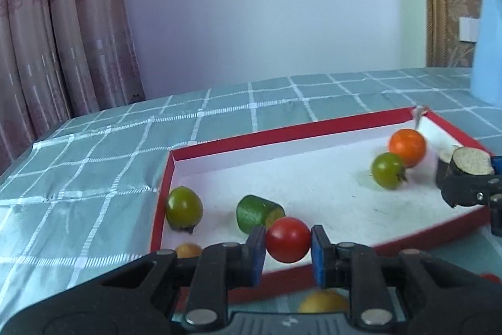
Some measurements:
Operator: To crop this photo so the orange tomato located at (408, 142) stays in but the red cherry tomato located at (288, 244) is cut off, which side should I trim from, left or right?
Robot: left
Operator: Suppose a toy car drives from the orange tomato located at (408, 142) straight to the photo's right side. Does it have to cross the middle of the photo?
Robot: no
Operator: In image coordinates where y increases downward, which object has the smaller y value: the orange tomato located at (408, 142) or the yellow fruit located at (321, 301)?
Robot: the orange tomato
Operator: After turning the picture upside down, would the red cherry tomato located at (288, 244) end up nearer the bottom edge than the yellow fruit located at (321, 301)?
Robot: yes
